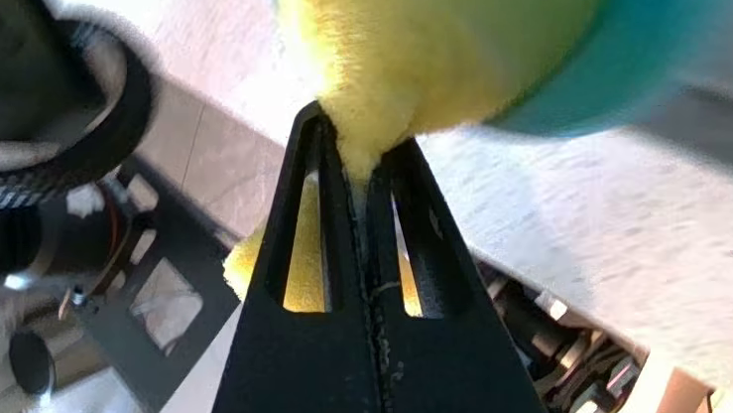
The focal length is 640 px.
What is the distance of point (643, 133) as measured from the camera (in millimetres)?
341

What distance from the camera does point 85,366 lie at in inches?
69.70

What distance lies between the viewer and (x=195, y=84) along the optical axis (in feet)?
1.476

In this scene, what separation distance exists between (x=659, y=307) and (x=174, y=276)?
1.152ft

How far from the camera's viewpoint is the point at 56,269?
0.470 metres

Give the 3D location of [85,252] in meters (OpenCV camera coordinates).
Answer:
(-0.225, 0.038, 0.485)

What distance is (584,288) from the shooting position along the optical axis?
1.209 ft

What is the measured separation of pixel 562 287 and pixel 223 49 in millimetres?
267

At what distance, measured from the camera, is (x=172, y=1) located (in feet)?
1.477

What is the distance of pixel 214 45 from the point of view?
1.436 ft

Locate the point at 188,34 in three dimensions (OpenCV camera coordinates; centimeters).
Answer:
(-13.3, -12.6, 44.7)

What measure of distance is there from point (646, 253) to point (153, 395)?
38.7cm

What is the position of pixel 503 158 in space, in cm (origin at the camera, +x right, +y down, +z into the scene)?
(7.4, -2.8, 37.1)

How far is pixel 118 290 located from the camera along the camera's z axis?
1.772 feet

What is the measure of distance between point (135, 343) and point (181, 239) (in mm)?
104

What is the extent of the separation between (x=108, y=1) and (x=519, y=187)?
34.9 centimetres

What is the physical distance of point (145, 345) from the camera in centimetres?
53.4
